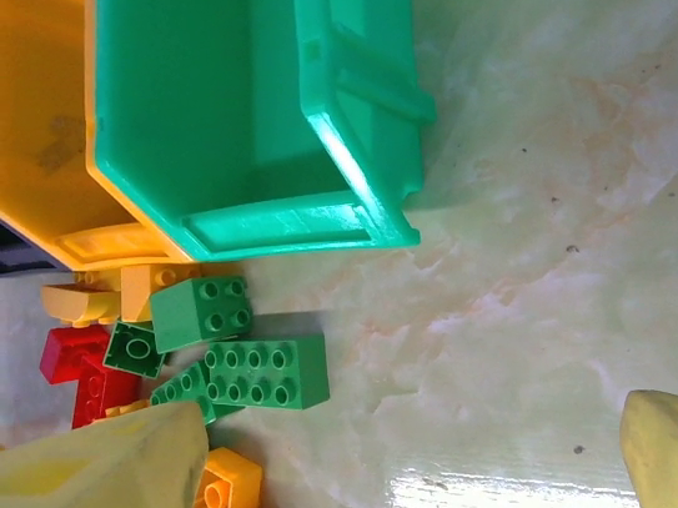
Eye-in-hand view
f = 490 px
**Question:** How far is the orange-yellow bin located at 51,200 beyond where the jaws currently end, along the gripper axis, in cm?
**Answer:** 19.4 centimetres

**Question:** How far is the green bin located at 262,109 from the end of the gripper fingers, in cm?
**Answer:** 20.7 centimetres

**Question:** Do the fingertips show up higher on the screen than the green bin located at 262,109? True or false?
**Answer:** False

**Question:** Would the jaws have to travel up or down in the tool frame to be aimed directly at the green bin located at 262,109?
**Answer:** Up

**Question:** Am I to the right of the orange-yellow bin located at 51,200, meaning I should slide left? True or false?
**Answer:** True

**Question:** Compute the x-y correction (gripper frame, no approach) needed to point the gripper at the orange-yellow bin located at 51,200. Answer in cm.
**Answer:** 20.8 centimetres to the left; 3.1 centimetres down

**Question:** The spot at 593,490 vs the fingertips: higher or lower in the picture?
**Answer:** Lower

